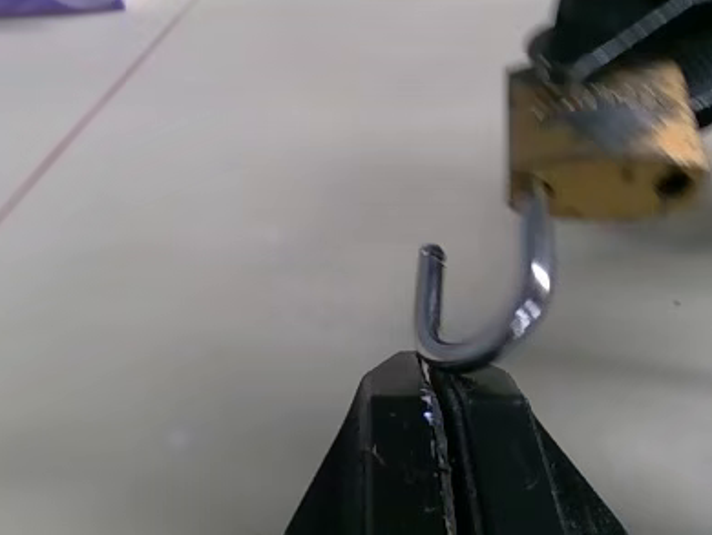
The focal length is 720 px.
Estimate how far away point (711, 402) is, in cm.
21.3
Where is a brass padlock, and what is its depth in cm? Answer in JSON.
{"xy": [612, 146], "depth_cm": 9.0}
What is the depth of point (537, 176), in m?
0.09
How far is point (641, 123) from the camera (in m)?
0.09
